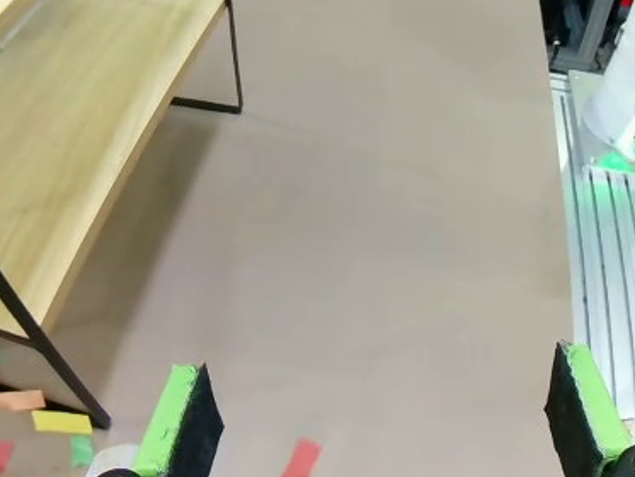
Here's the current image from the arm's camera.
How far is the table located at (385, 178) from me, looking through this camera (inches)? 26.2 in
Work out how far the table located at (385, 178) is from the surface at (133, 183). Measure in inches. 10.8 in
Distance from camera: which is greater, the surface at (346, 147) or the shelf located at (12, 22)? the surface at (346, 147)
